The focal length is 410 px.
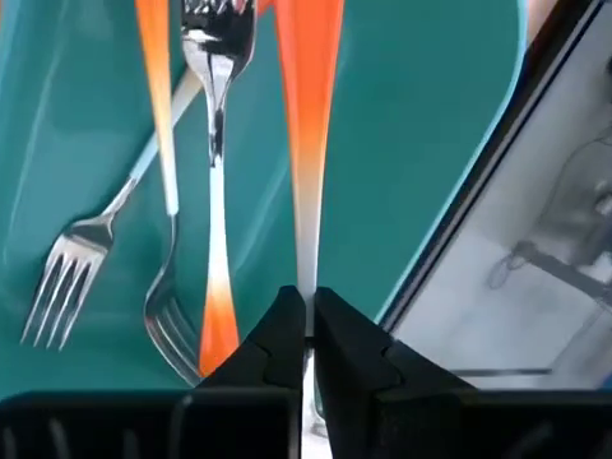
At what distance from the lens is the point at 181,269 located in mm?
189

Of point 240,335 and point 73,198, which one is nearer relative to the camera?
point 73,198

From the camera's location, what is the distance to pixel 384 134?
170 millimetres

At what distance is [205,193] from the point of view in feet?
0.586

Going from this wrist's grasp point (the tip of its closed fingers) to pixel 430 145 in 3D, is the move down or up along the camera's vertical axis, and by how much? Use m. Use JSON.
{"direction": "up", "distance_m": 0.050}

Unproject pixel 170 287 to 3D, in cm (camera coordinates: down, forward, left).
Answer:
(2.6, 18.3, 6.2)

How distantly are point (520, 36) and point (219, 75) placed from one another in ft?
0.309

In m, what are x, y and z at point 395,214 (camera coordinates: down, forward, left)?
(-0.006, 0.166, -0.035)

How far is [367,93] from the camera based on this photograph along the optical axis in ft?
0.572

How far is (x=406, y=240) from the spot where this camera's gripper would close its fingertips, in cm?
6.7

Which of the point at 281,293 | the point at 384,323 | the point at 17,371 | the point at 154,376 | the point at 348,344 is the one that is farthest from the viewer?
the point at 384,323

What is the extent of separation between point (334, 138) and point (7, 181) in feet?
0.431

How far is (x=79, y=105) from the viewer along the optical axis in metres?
0.142

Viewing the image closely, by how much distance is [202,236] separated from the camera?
187mm

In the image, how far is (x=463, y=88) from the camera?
0.483 ft

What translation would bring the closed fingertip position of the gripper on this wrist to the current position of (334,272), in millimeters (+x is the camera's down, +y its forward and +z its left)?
(0, 75, -10)

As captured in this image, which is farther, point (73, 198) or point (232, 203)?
point (232, 203)

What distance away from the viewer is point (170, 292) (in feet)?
0.599

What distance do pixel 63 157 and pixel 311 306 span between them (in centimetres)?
11.3

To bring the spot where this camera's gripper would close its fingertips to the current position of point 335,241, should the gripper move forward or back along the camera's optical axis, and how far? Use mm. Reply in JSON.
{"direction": "forward", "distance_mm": 76}

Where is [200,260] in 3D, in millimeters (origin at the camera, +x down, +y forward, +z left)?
(15, 191, 50)

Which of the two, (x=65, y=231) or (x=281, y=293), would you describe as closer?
(x=281, y=293)

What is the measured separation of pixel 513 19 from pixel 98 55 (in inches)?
5.31

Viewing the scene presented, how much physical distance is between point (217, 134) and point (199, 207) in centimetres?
4.7

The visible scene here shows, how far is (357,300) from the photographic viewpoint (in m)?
0.176

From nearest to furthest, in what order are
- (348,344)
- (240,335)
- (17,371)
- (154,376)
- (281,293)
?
1. (348,344)
2. (281,293)
3. (17,371)
4. (154,376)
5. (240,335)

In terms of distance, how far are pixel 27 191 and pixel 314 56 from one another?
120 mm
